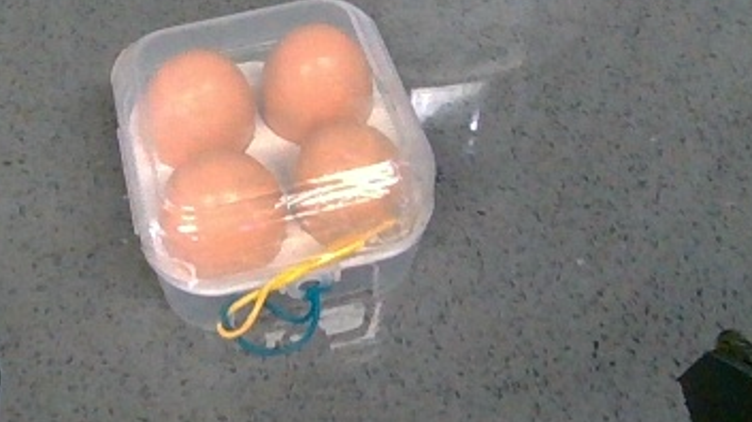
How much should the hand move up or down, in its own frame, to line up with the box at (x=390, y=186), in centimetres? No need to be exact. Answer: Down: 7 cm.
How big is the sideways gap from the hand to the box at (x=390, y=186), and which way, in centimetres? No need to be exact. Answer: Right: 3 cm.
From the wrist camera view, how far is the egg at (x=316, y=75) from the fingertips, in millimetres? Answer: 204 mm.
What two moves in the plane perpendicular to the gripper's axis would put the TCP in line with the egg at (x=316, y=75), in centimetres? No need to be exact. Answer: Right: 1 cm, down: 5 cm.
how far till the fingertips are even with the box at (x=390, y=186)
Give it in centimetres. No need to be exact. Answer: 16 cm.
